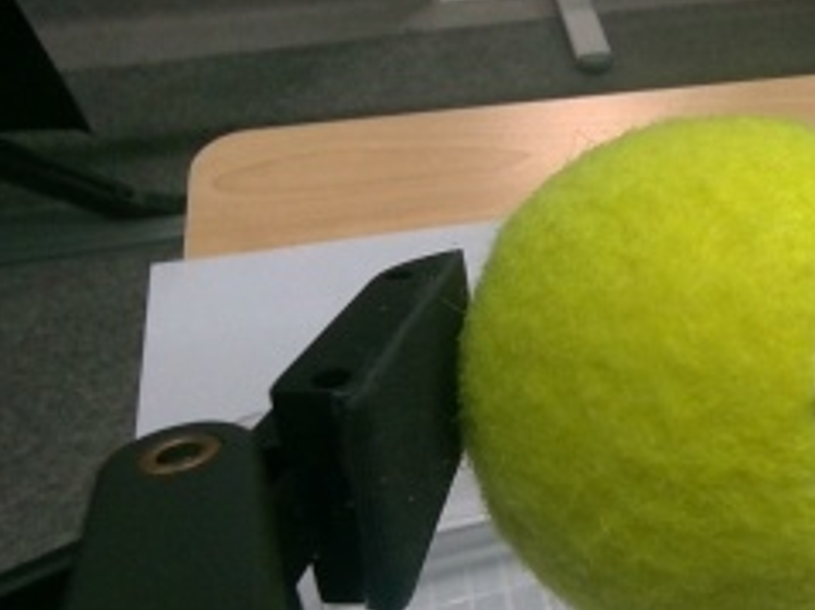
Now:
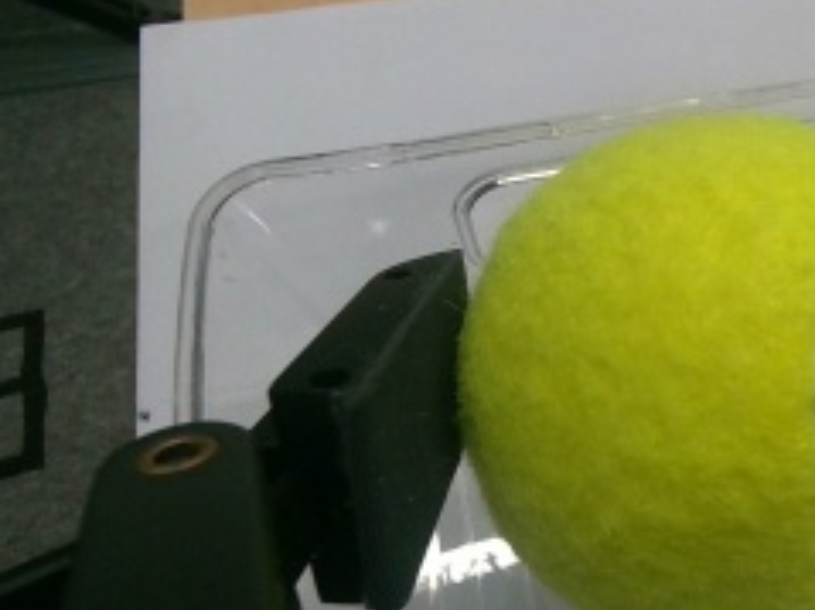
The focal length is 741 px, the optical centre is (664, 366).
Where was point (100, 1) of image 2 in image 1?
[85, 183]
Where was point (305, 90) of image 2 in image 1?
[285, 315]
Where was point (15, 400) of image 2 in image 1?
out of view
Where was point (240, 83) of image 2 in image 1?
[231, 310]
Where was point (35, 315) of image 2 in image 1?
out of view
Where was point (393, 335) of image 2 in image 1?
on the gripper
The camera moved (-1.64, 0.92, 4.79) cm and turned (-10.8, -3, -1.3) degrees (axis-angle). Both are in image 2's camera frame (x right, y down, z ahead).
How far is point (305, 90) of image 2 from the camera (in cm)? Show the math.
In image 1: (285, 315)
Lens distortion: small
With the camera's turn undone = (285, 315) rotated by (10.8, 3, 1.3) degrees = (324, 166)
Disparity in y = 166 − 90 = 76 px
Pixels from centre = 166 − 366 = -200 px
Depth = (focal length × move down − pixels from centre × move ahead) / disparity = (741 × 0.92 − (-200) × 4.79) / 76 = (681.72 − (-958)) / 76 = 1639.72 / 76 = 21.6 cm
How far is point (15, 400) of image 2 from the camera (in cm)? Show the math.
In image 1: out of view, so can't triangulate
Depth by eye ≈ 78.0 cm
